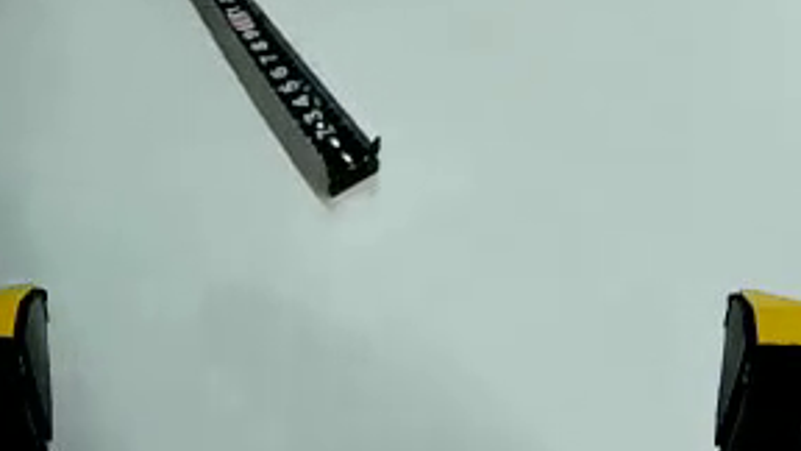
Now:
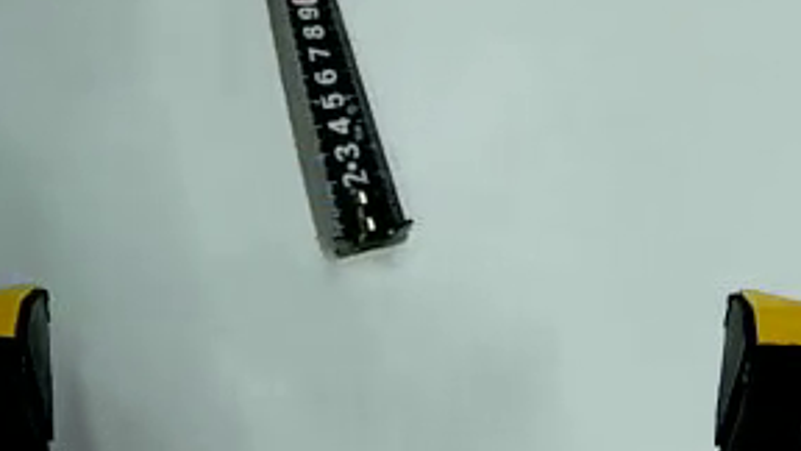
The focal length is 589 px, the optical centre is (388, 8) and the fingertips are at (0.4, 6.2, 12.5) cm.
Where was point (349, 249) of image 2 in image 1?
[339, 187]
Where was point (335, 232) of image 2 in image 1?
[326, 179]
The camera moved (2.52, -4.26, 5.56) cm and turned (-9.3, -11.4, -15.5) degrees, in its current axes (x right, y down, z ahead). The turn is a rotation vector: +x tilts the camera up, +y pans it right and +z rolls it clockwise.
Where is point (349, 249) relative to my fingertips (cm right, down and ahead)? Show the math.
In image 1: (339, 187)
Lens distortion: small
Without the rotation = (339, 187) rotated by (9.3, 11.4, 15.5) degrees = (423, 84)
Parallax in y = 84 − 249 = -165 px
Pixels from centre = 84 − 8 = 76 px
Depth = (focal length × move down − pixels from centre × move ahead) / parallax = (589 × (-4.26) − 76 × 5.56) / (-165) = (-2509.14 − 422.56) / (-165) = -2931.7 / (-165) = 17.8 cm
Right of the camera ≈ -1.3 cm
Down from the camera ≈ 7.7 cm
From the fingertips = (right, down, depth) − fingertips = (-1.3, 7.7, 17.8) − (0.4, 6.2, 12.5) = (-1.7, 1.5, 5.3) cm
Between the fingers? no
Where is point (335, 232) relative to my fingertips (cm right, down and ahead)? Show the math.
In image 1: (326, 179)
Lens distortion: small
Without the rotation = (326, 179) rotated by (9.3, 11.4, 15.5) degrees = (413, 73)
Parallax in y = 73 − 232 = -159 px
Pixels from centre = 73 − 8 = 65 px
Depth = (focal length × move down − pixels from centre × move ahead) / parallax = (589 × (-4.26) − 65 × 5.56) / (-159) = (-2509.14 − 361.4) / (-159) = -2870.54 / (-159) = 18.1 cm
Right of the camera ≈ -1.7 cm
Down from the camera ≈ 7.3 cm
From the fingertips = (right, down, depth) − fingertips = (-1.7, 7.3, 18.1) − (0.4, 6.2, 12.5) = (-2.1, 1.1, 5.6) cm
Between the fingers? no
